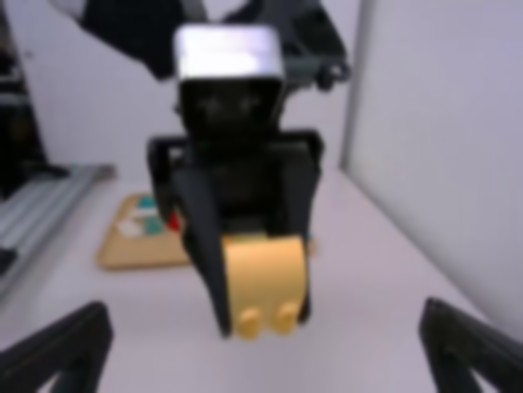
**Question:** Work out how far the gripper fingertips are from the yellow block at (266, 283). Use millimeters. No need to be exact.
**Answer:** 30

